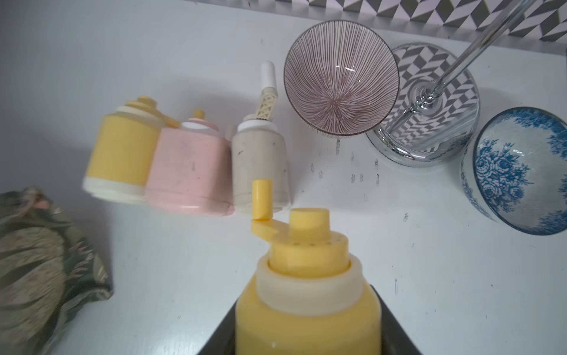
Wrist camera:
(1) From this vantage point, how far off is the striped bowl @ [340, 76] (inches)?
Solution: 9.8 in
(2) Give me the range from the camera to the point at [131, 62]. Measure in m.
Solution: 0.267 m
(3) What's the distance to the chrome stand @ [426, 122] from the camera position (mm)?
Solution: 249 mm
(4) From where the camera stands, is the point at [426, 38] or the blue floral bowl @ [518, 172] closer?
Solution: the blue floral bowl @ [518, 172]
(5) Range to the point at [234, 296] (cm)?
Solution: 22.6 cm
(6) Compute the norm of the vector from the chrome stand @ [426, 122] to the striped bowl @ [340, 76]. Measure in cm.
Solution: 12.0 cm
